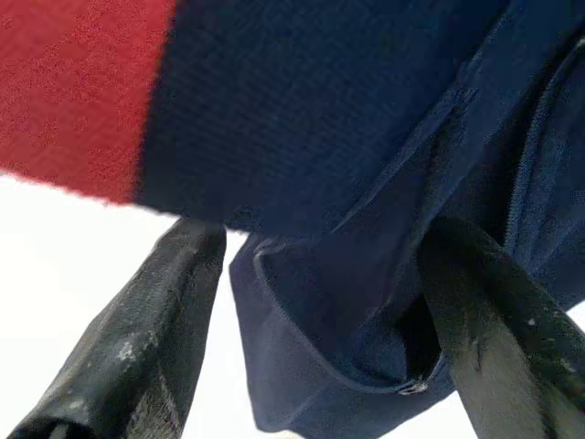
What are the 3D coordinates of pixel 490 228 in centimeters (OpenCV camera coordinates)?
(5.0, 0.1, 9.2)

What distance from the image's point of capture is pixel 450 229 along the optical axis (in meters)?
0.09

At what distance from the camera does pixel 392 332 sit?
11.7cm

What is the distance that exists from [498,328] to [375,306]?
0.157 feet

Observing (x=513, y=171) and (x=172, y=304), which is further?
(x=513, y=171)

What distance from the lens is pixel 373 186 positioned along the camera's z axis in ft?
0.25

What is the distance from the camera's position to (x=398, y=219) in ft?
0.28

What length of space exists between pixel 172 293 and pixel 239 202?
20mm

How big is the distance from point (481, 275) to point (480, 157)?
0.091 ft

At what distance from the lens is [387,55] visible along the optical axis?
2.39 inches

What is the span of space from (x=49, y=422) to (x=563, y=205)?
11.6cm

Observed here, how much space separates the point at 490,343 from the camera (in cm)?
6.5

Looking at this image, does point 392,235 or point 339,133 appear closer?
point 339,133

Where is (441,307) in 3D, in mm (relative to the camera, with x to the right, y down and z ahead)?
(36, 21, 89)

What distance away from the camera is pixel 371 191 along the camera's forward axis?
7.7 centimetres

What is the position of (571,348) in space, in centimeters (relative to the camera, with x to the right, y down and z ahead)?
(4.3, 1.9, 5.6)

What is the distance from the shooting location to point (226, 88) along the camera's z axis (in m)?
0.06

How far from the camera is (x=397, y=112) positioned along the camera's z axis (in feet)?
0.22

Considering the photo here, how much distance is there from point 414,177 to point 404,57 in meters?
0.03

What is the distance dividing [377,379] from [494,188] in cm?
7.2

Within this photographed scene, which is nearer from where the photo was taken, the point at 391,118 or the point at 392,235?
the point at 391,118
